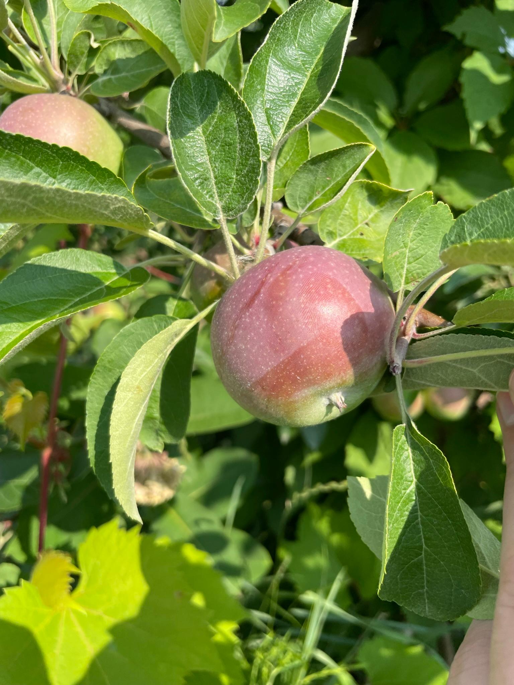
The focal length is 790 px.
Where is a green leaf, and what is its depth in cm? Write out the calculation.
Pixel: (138, 405)
Edge pixels: (117, 500), (175, 321)
Size in the image = sqrt((175 - 117)^2 + (500 - 321)^2) = 188 px
Real size ≈ 6.6 cm
Distance = focal length * real size / size in the image = 790 * 6.6 / 188 = 27.7 cm
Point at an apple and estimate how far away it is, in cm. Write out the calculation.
Pixel: (302, 335)
Edge pixels: (232, 396), (374, 277)
Size in the image = sqrt((374 - 232)^2 + (396 - 277)^2) = 185 px
Real size ≈ 6.2 cm
Distance = focal length * real size / size in the image = 790 * 6.2 / 185 = 26.5 cm
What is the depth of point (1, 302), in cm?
27.1
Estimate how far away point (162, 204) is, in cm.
29.9
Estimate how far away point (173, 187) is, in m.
0.304
